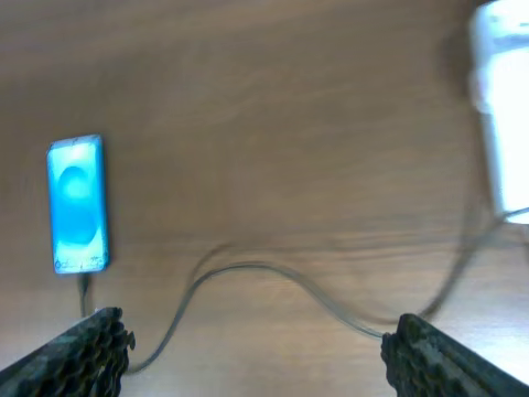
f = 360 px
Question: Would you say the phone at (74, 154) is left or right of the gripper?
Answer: That's left.

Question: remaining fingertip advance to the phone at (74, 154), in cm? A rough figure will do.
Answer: 34 centimetres along the approach axis.

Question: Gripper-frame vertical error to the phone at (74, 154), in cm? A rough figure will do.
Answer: Shift 6 centimetres down.

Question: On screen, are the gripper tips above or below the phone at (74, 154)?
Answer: The gripper tips appear below the phone at (74, 154) in the 2D image.

